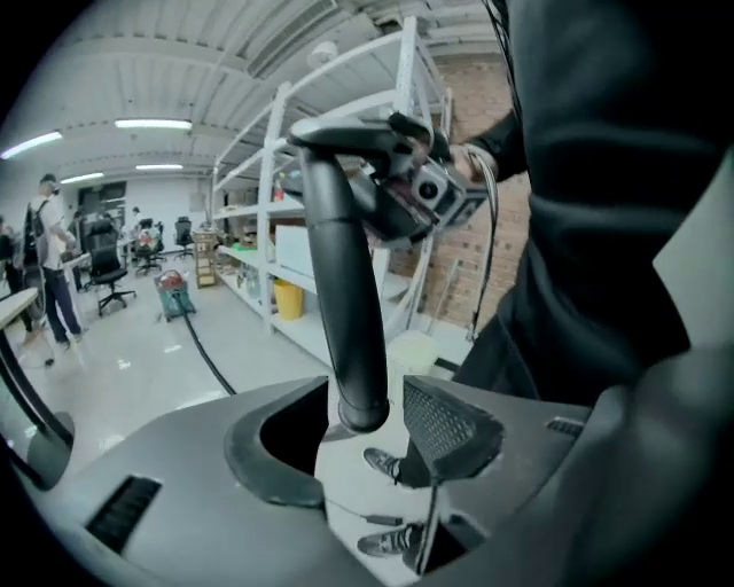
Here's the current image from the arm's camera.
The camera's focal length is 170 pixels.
What is the Euclidean distance between the surface at (239, 267) and the surface at (419, 341)? Answer: 2716 mm.
At what distance from the camera does the surface at (266, 184) appear? Answer: 986 mm.
Which sits in front relative to the camera, the surface at (453, 294) or the surface at (254, 235)? Answer: The surface at (453, 294).
Where along the depth axis is the surface at (419, 341), counting from the camera? Answer: 910 mm.
Looking at this photo, what's the depth of the surface at (272, 186)? Answer: 1023 mm.
am i right that the surface at (419, 164) is further from camera than the surface at (239, 267)
Return a boolean. Answer: False
